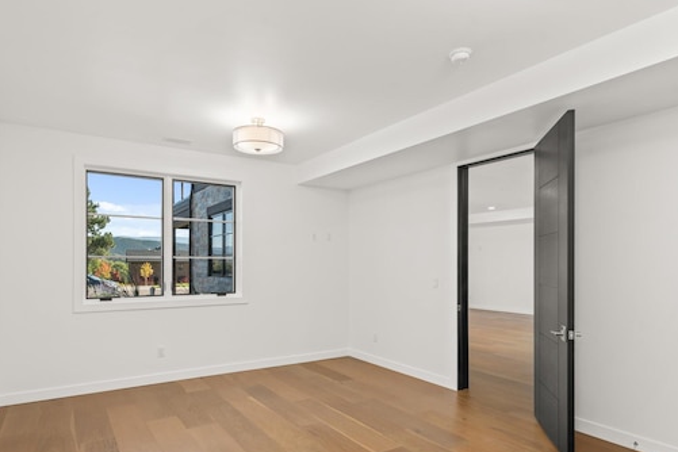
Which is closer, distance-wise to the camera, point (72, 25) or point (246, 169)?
point (72, 25)

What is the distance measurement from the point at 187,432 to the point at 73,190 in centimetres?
272

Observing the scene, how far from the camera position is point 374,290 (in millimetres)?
5758

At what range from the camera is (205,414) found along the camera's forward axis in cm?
365

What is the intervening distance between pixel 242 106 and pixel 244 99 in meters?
0.15

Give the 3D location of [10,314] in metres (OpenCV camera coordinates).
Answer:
(-3.14, 0.85, 3.85)

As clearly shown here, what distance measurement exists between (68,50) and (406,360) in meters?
4.52

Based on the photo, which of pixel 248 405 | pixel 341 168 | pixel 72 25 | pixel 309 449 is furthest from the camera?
pixel 341 168

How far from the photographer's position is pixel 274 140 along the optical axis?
3.87 m

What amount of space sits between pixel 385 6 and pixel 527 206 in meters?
8.62

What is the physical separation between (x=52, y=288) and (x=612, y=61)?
4.97 meters

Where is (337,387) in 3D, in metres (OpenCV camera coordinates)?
(-0.02, 1.75, 4.50)

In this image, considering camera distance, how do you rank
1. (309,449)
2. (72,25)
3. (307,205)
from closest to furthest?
(72,25) → (309,449) → (307,205)

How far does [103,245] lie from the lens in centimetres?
456

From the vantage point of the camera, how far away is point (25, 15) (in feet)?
7.41

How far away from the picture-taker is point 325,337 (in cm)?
591

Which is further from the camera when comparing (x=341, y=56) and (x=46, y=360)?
(x=46, y=360)

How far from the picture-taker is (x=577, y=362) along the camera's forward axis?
351 cm

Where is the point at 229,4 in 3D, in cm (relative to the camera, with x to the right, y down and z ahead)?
(-58, -115, 222)

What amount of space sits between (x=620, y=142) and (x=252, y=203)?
3.88 m

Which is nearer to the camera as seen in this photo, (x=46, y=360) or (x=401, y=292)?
(x=46, y=360)

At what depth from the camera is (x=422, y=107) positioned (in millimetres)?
3703

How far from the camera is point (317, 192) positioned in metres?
6.00
